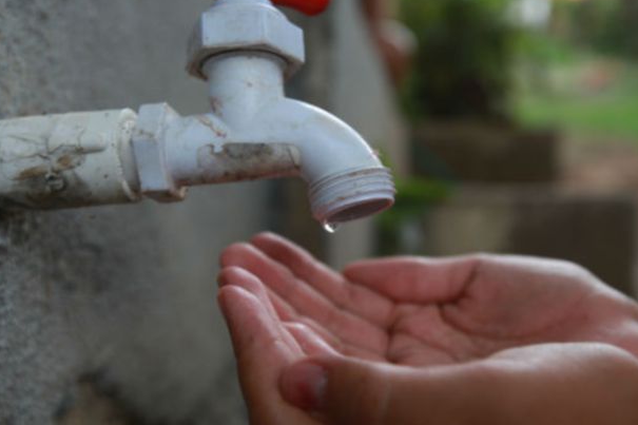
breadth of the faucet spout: 0.021 metres
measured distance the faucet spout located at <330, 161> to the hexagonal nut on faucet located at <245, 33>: 0.046 metres
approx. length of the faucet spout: 0.045 metres
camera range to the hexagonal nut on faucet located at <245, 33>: 0.248 metres
